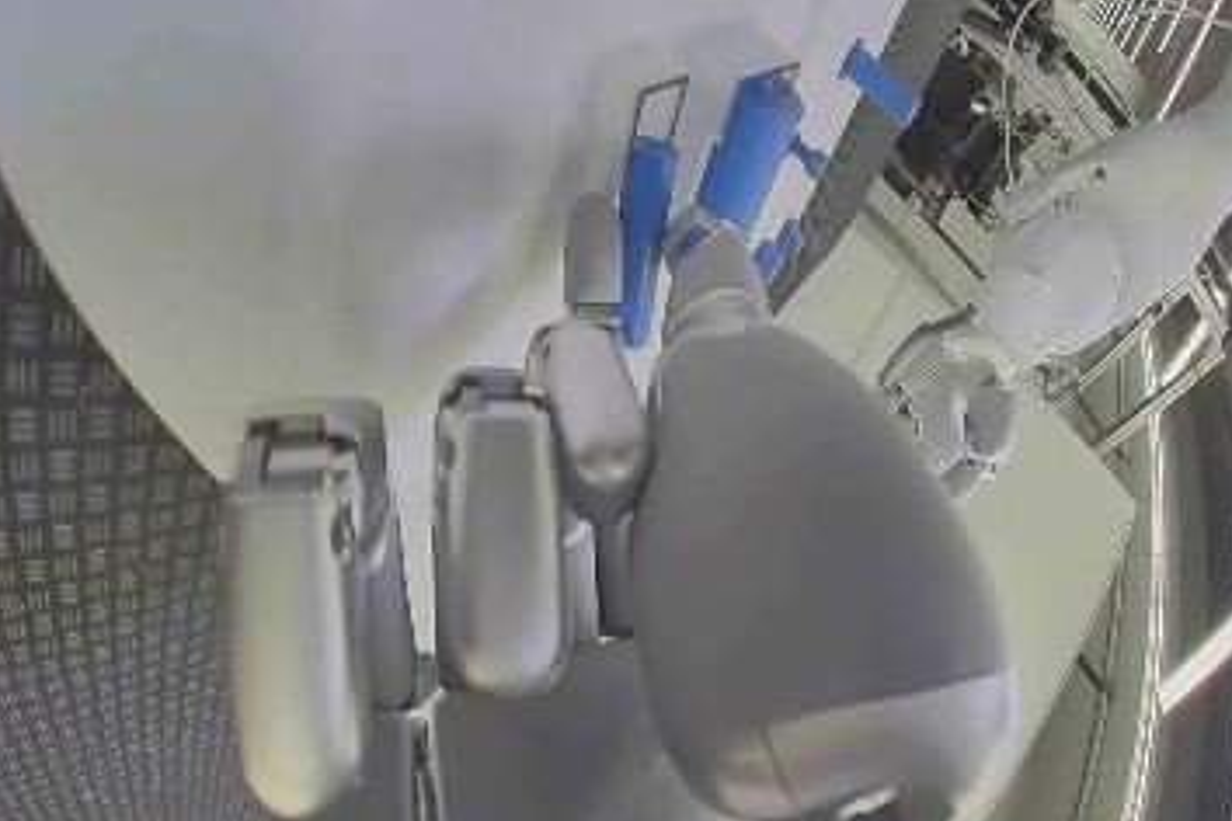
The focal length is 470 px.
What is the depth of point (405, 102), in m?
0.07
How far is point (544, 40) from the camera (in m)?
0.09
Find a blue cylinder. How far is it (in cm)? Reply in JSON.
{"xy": [767, 113], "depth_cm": 13.2}
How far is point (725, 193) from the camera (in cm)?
14.8
